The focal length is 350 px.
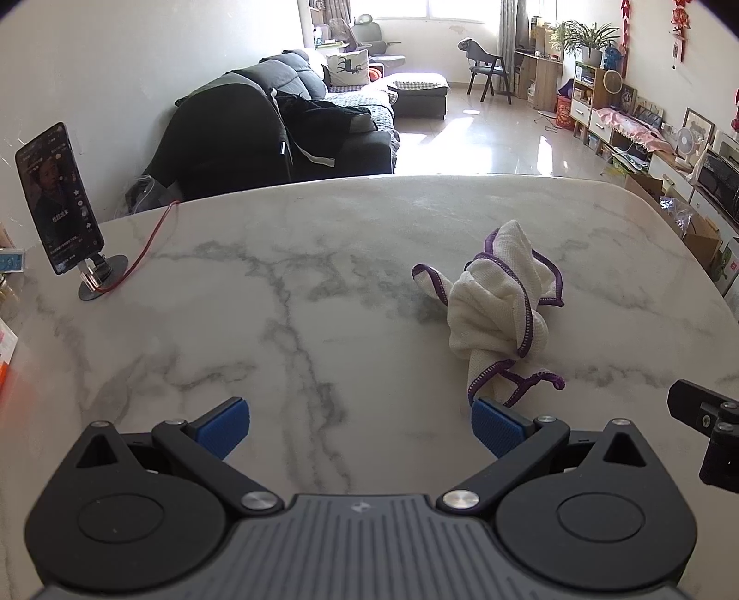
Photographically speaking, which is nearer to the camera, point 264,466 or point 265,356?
point 264,466

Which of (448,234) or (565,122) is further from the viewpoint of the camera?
(565,122)

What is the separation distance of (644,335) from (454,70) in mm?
4687

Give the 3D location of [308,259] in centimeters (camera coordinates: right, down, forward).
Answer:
(-4.9, -5.6, 32.0)

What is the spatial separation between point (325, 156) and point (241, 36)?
4.644 feet

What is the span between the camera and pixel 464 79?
3529 mm

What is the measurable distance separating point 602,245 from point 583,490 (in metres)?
0.35

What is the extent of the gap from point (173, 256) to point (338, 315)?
22.8 cm

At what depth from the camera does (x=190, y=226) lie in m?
0.40

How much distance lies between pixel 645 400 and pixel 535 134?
3276 millimetres

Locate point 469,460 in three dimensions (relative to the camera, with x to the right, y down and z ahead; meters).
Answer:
(0.065, 0.085, 0.184)

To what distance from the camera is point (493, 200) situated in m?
0.37

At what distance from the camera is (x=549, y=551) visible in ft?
0.13

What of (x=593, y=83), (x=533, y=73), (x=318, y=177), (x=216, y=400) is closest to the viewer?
(x=216, y=400)

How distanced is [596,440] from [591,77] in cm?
347.9

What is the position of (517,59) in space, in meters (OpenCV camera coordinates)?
(2.074, -3.416, 3.217)

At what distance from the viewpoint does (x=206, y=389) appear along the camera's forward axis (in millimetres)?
234

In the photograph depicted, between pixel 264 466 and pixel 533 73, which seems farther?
pixel 533 73

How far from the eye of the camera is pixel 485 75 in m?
3.35

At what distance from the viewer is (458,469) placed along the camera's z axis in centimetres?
18.2

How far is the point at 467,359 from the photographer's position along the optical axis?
0.745 feet

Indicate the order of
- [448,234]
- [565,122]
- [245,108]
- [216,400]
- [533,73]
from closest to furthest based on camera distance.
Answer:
[216,400] → [448,234] → [245,108] → [565,122] → [533,73]

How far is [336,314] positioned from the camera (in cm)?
27.1
